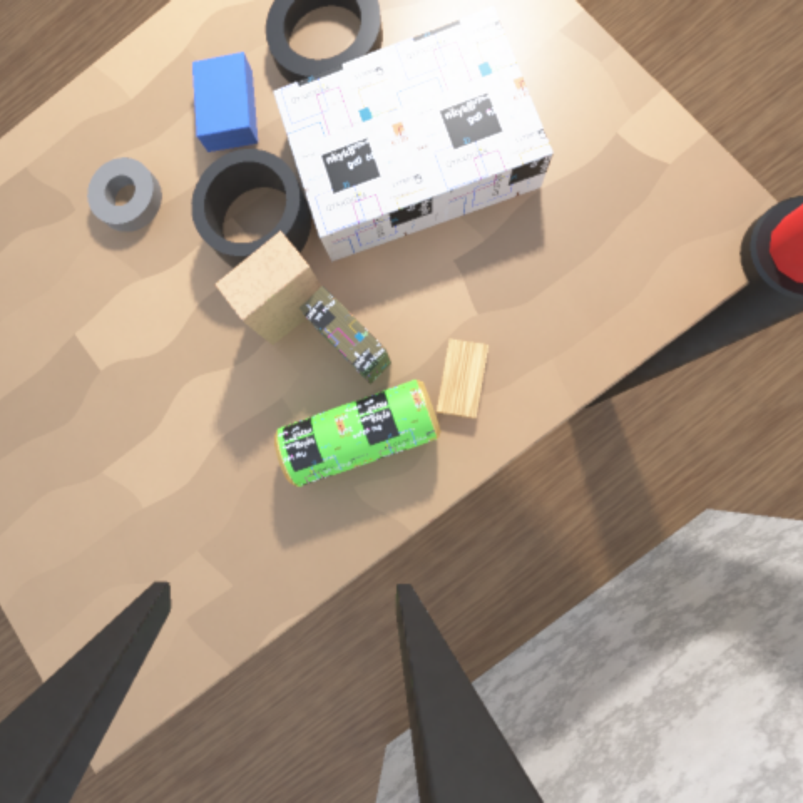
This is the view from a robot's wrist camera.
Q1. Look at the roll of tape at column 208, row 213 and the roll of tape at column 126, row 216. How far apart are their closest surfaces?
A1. About 6 centimeters

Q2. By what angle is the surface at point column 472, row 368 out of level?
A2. About 0°

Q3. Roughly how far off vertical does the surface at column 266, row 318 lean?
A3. About 0°

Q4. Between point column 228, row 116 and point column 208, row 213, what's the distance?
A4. About 10 centimeters

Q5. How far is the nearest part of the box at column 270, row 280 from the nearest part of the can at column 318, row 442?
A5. About 8 centimeters

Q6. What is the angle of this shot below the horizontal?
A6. About 82°

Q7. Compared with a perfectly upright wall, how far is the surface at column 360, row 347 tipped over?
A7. About 90°

